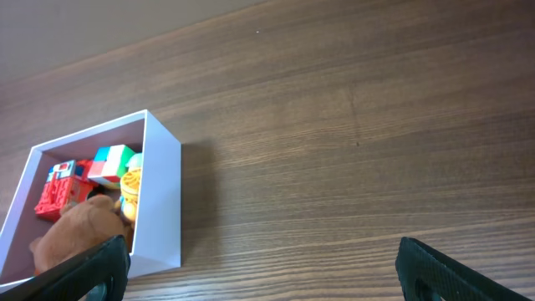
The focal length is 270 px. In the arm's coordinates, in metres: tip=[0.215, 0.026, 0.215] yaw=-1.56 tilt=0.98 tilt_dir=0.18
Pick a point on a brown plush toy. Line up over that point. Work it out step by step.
Brown plush toy: pixel (88, 224)
Going straight down, the gripper lands at: (317, 288)
Error right in the picture: about -0.248 m
Error up in the picture: about 0.062 m
Picture right, in the arm's axes = (cos(yaw), sin(yaw)) = (cos(-1.56), sin(-1.56)) = (0.011, -1.000)
Picture up, in the arm's axes = (-sin(yaw), cos(yaw)) = (1.000, 0.011)
Move = error right * picture right + error up * picture up = -0.248 * (0.011, -1.000) + 0.062 * (1.000, 0.011) = (0.059, 0.249) m
Goal = tip + move = (0.215, 0.026) + (0.059, 0.249) = (0.274, 0.275) m
Length of the move = sqrt(0.059^2 + 0.249^2) = 0.256 m
Lined up already (within 0.02 m)? 0.256 >= 0.02, so no
